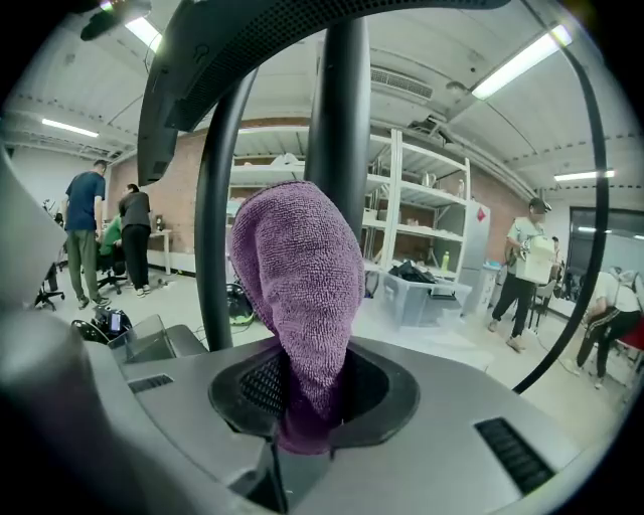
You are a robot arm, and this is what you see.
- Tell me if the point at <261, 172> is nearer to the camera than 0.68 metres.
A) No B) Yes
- A
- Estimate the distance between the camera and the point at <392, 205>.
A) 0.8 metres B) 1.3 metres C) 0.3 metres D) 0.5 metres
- B
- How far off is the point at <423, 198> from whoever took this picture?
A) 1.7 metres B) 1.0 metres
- A
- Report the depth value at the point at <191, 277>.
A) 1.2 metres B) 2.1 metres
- B
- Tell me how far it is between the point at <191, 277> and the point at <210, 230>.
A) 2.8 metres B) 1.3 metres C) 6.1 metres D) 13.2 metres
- A
